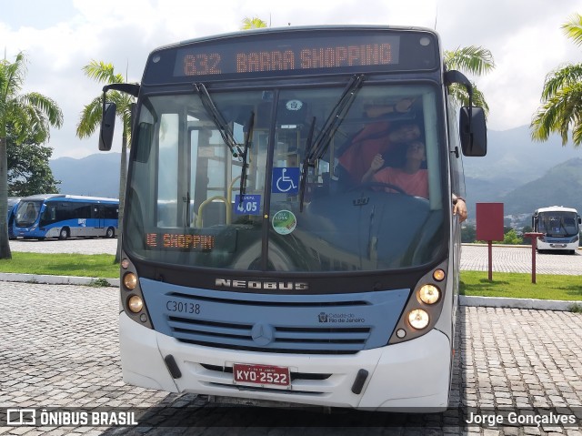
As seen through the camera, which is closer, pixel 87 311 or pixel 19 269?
pixel 87 311

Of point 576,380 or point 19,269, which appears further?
point 19,269

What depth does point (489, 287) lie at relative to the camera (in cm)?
1357

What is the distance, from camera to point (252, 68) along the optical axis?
4.70 meters

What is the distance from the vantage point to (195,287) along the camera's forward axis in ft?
14.2

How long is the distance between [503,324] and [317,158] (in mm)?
6104

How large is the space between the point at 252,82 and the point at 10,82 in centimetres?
1818

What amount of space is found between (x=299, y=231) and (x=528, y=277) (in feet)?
43.6

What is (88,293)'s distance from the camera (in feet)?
40.2

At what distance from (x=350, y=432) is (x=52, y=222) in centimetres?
3827

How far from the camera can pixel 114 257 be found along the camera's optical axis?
22078 millimetres

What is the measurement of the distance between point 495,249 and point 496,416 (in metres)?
30.9

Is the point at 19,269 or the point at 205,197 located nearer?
the point at 205,197

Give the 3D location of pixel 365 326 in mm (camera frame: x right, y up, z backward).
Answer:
(473, -690, -3949)

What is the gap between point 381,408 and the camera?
395 centimetres

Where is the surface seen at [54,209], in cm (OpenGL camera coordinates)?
(-1505, 52, -3934)

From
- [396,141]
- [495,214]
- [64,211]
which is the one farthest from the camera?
[64,211]

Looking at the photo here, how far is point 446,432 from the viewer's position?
4.53 metres

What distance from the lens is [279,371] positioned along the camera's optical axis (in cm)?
400

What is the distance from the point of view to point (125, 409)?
5.00 m

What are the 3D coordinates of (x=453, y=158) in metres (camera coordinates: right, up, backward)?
(1.50, 0.55, -5.73)

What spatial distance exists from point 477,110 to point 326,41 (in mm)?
1280

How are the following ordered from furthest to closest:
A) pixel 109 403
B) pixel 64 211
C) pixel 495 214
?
pixel 64 211 → pixel 495 214 → pixel 109 403
